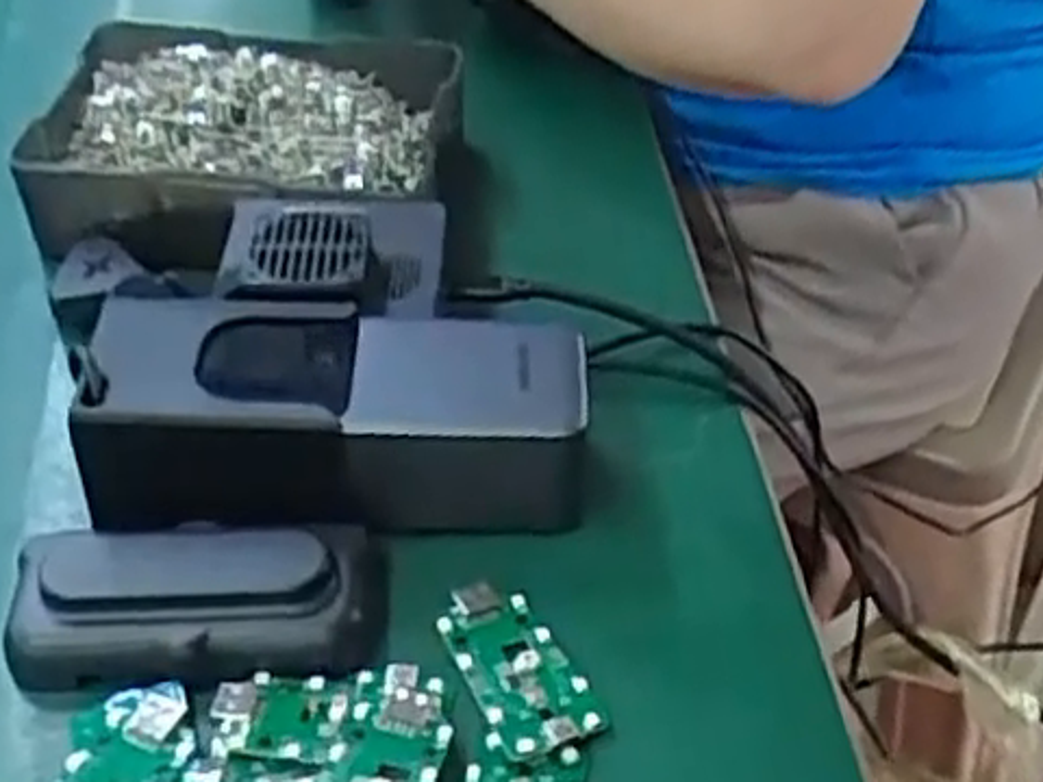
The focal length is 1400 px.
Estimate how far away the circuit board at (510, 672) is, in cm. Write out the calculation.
Endpoints: (474, 583), (556, 751)
Physical size ≈ 5.6 cm
Size in pixels = √((556 - 474)² + (751 - 583)²) = 187 px
Depth = focal length × physical size / size in pixels = 1400 × 5.6 / 187 = 41.9 cm
